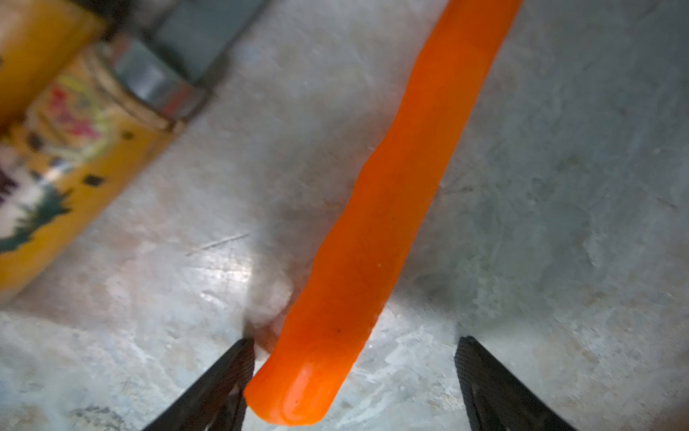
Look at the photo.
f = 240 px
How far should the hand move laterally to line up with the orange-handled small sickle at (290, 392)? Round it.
Maybe 2 cm to the left.
